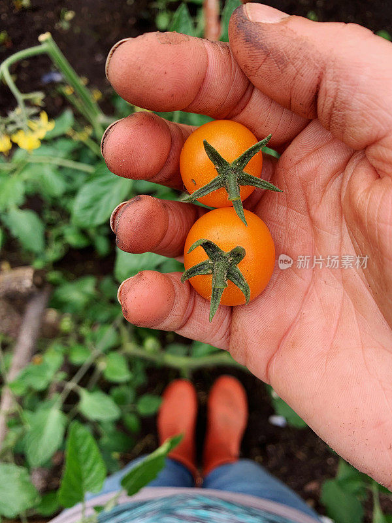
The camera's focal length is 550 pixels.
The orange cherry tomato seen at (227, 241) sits 7 inches from the camera.
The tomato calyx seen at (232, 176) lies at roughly 7 inches from the camera.
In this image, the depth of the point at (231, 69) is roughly 7 inches.
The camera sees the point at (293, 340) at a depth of 8 inches.
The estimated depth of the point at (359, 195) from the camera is 7 inches.
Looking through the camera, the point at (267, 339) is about 8 inches away.
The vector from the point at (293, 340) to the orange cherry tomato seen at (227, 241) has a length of 2 inches.
